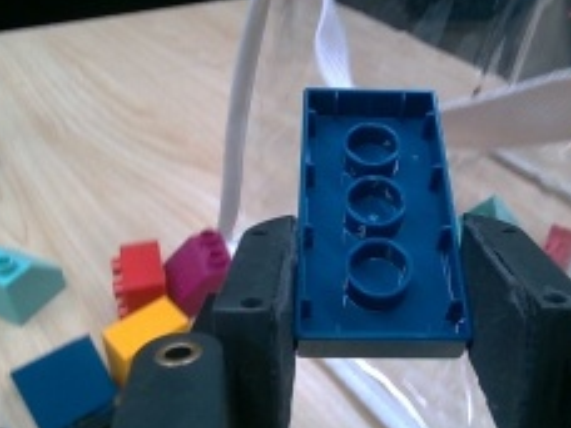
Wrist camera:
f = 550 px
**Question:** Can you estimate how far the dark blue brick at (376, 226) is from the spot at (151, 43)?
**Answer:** 52.3cm.

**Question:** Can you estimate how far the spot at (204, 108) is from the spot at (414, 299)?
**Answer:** 39.5cm.

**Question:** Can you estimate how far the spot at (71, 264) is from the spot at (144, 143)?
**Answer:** 13.1cm.

